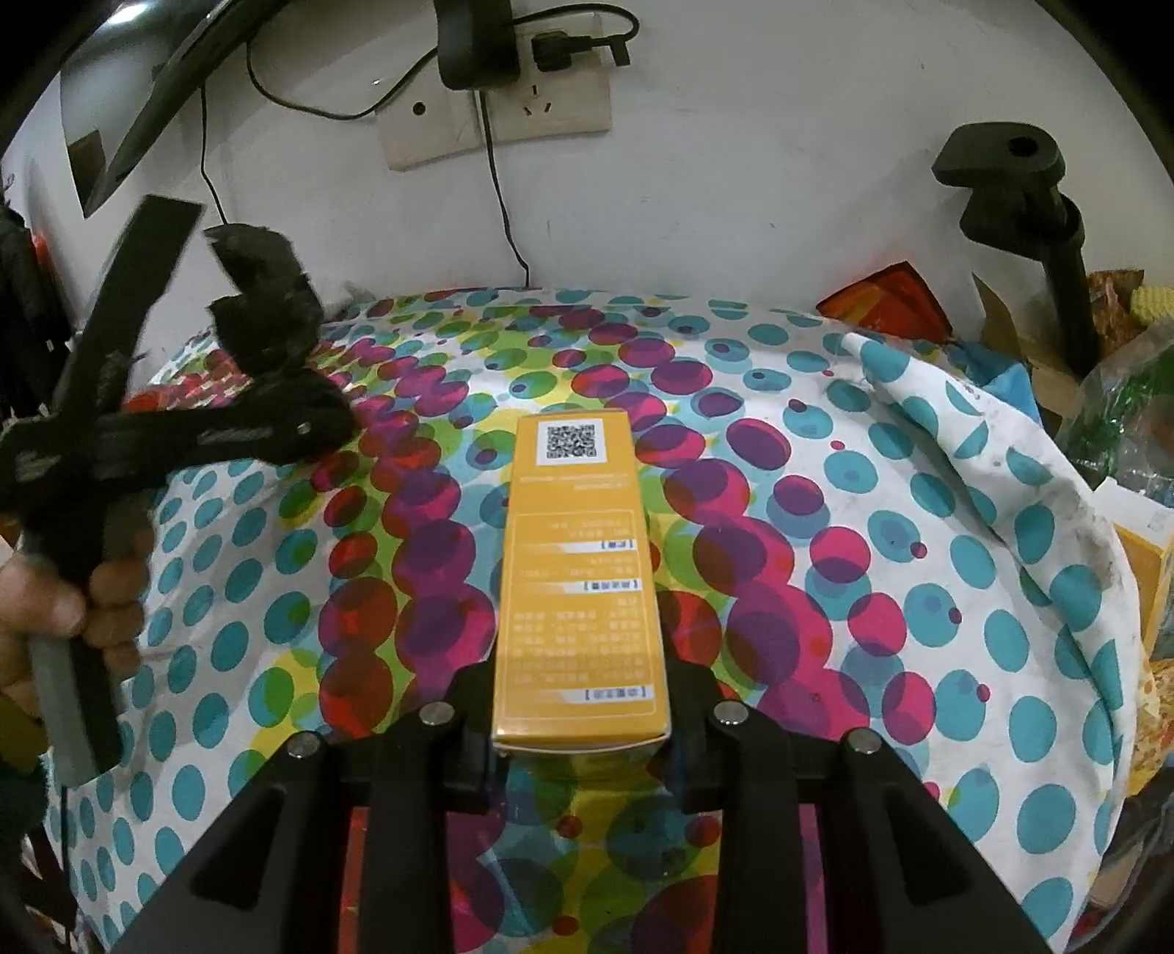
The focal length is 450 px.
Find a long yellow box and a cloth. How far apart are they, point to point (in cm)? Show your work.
Long yellow box: at (579, 579), depth ≈ 8.4 cm
Cloth: at (954, 587), depth ≈ 11.8 cm
Difference in the image plane ≈ 13.6 cm
Depth difference = 11.8 - 8.4 = 3.4 cm
Straight-line distance = sqrt(difference in the image plane^2 + depth difference^2) = sqrt(13.6^2 + 3.4^2) = 14.0 cm
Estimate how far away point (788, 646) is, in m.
0.120
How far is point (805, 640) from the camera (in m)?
0.120
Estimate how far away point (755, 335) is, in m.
0.232
